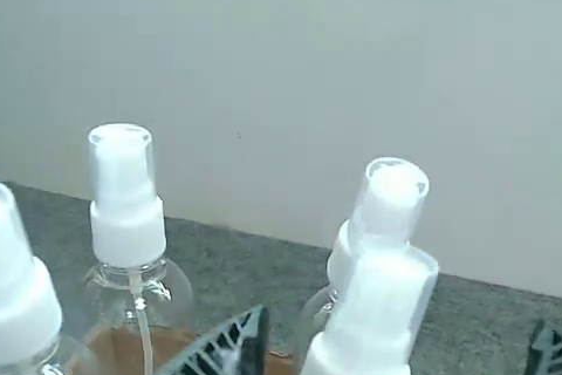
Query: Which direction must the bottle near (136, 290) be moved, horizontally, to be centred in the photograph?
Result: right
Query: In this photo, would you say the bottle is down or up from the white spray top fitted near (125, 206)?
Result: down
